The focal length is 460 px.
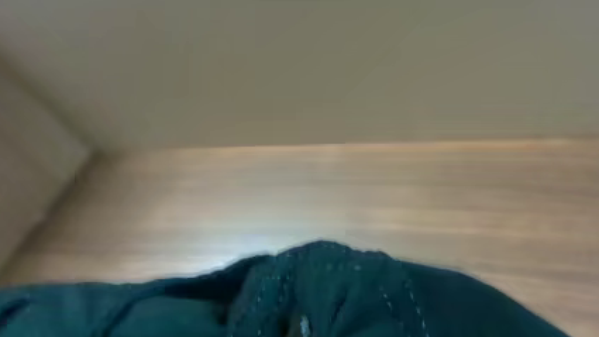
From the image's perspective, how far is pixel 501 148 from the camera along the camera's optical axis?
67.7 centimetres

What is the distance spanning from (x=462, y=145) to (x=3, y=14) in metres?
0.805

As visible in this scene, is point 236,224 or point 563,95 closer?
point 563,95

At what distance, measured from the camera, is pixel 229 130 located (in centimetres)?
89.8

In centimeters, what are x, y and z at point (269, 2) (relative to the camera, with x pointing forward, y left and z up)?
(62.0, 3.8, 22.3)

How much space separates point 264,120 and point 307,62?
0.594 feet

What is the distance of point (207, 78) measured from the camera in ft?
2.598

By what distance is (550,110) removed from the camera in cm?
61.2

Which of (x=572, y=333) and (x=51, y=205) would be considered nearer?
(x=572, y=333)

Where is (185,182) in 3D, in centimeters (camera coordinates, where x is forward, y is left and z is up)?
(93.1, 22.3, -2.8)

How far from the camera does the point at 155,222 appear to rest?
884 millimetres

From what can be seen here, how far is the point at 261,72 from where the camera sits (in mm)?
739

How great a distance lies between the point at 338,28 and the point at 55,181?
78.2 centimetres

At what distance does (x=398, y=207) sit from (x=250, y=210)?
0.264 metres

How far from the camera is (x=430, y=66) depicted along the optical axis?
62.0cm

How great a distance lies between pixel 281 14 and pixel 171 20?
18.5 cm

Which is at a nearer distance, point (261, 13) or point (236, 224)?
point (261, 13)

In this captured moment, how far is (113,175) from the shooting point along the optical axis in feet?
3.440

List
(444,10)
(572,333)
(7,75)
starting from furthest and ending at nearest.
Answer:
(7,75) > (444,10) > (572,333)

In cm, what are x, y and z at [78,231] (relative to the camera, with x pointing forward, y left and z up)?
(95.9, 44.2, -12.8)

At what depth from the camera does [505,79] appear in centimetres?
59.6

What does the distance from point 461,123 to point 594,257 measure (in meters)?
0.267

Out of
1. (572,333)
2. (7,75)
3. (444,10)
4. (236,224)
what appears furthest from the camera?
(7,75)
